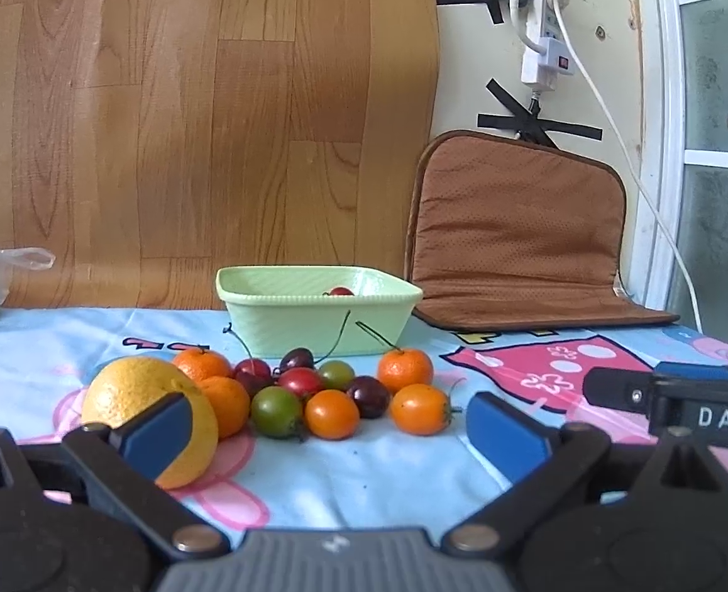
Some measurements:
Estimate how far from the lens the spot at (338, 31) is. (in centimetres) 49.4
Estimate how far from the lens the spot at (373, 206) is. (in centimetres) 58.6
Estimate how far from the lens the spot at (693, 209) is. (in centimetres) 60.8
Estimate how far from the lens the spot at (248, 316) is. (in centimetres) 35.4
